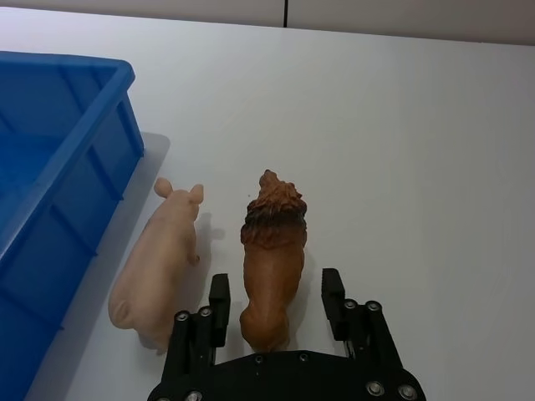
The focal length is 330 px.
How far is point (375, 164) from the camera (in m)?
0.27
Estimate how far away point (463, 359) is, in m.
0.18
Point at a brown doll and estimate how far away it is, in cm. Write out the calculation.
Pixel: (273, 230)
Edges: (244, 260), (303, 261)
Size in pixels = √((303 − 244)² + (261 − 260)²) = 59 px
Physical size ≈ 2.9 cm
Depth = focal length × physical size ÷ size in pixels = 330 × 2.9 ÷ 59 = 16.2 cm
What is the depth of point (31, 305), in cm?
15.8
